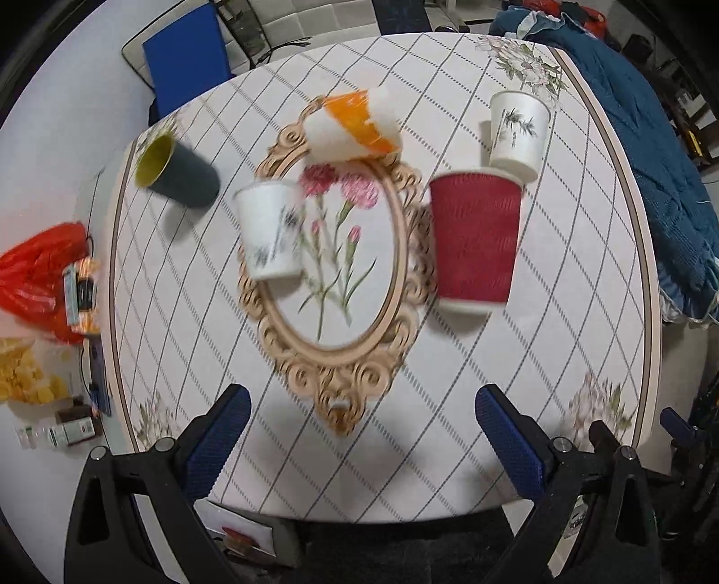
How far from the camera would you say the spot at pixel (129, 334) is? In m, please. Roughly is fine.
0.34 metres
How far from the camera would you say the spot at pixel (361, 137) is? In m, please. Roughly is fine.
0.22 metres
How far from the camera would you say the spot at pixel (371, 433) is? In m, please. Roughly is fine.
0.27 metres
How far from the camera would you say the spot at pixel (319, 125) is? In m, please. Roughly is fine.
0.22 metres
